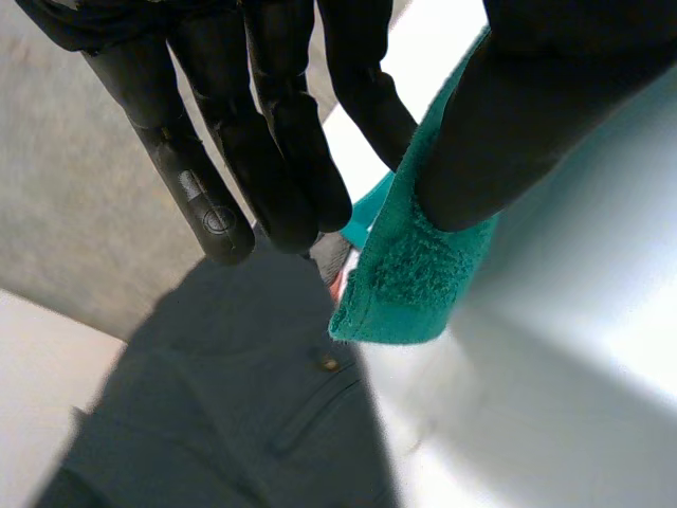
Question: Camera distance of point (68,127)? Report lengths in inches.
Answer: The camera is 24.2 in from point (68,127).

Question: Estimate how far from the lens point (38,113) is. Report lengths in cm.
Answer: Its depth is about 59.6 cm.

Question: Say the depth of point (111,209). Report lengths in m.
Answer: That's 0.669 m.

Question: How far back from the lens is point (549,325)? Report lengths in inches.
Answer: I'd say 9.7 in.

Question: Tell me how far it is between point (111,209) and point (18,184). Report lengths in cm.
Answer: That's roughly 12.5 cm.

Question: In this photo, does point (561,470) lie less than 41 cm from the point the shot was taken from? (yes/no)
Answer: yes

